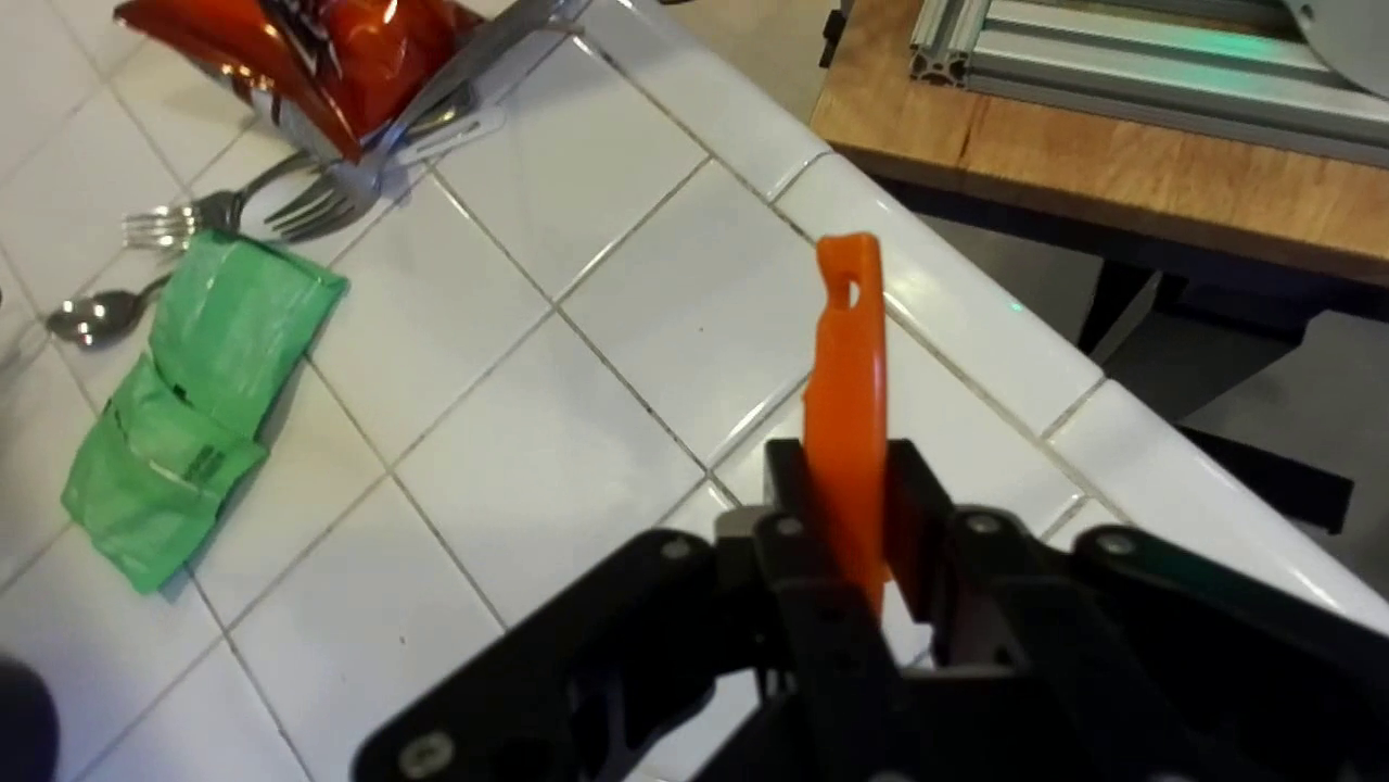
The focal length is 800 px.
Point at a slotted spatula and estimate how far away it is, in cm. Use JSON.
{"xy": [850, 369], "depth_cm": 16.0}
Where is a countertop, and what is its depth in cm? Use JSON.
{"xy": [488, 467], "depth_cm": 37.5}
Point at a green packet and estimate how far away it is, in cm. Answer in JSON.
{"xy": [206, 402], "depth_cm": 39.9}
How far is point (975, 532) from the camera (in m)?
0.126
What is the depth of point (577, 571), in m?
0.352
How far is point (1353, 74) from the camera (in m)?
0.418
